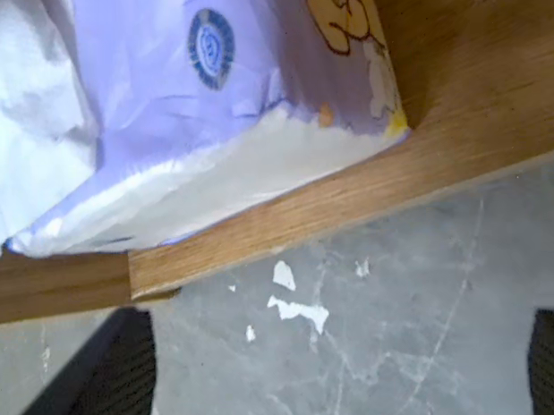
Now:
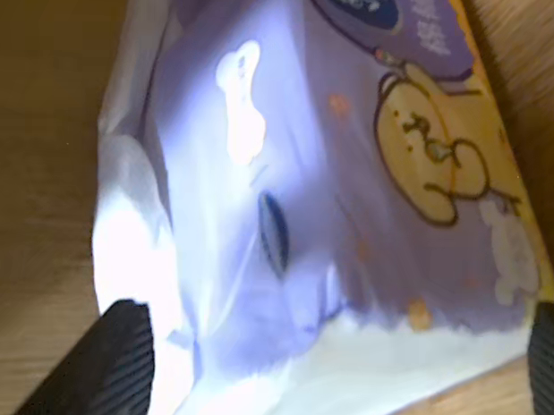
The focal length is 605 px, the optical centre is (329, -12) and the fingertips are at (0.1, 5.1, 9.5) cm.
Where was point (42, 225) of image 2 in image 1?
out of view
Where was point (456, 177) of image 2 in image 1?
[349, 21]
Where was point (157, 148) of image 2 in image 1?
out of view
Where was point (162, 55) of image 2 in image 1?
out of view
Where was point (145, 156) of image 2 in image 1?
out of view
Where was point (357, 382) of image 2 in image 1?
[253, 169]
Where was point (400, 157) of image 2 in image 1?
out of view
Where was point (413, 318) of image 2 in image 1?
[322, 117]
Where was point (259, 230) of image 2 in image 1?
[189, 42]
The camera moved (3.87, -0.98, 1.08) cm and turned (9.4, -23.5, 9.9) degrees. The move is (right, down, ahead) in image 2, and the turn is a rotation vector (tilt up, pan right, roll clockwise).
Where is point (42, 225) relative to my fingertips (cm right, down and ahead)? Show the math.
Match in image 1: out of view, so can't triangulate
Estimated depth: about 18.3 cm
Right of the camera: about -8.7 cm
Down from the camera: about 6.7 cm
Offset = (right, down, depth) - fingertips = (-8.7, 6.7, 18.3) - (0.1, 5.1, 9.5) = (-8.8, 1.6, 8.8) cm
Between the fingers? no
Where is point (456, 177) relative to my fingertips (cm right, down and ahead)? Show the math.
Match in image 1: (349, 21)
Lens distortion: small
Without the rotation = (349, 21) rotated by (-9.4, 23.5, -9.9) degrees = (635, 104)
Disparity in x = 635 - 456 = 179 px
Pixels from centre = 635 - 329 = 306 px
Depth = (focal length * move right - pixels from centre * move ahead) / disparity = (605 * 3.87 - 306 * 1.08) / 179 = (2341.35 - 330.48) / 179 = 2010.87 / 179 = 11.2 cm
Right of the camera: about 2.4 cm
Down from the camera: about 3.3 cm
Offset = (right, down, depth) - fingertips = (2.4, 3.3, 11.2) - (0.1, 5.1, 9.5) = (2.3, -1.8, 1.7) cm
Between the fingers? no
